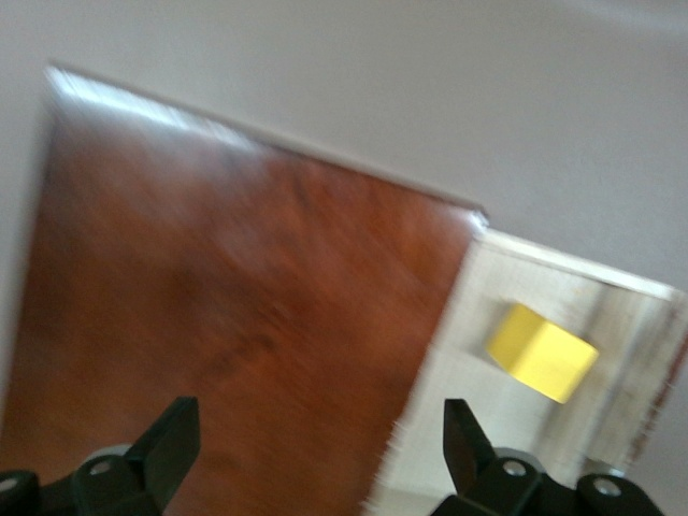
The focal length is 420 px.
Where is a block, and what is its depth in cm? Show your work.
Location: (541, 353)
Endpoints: (522, 382), (556, 325)
Size in pixels = √((556 − 522)² + (382 − 325)²) = 66 px
True size ≈ 4.9 cm
Distance = focal length × true size / size in pixels = 420 × 4.9 / 66 = 31.2 cm
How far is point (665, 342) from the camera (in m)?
0.30
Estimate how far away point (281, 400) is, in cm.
26.6
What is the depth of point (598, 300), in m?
0.35
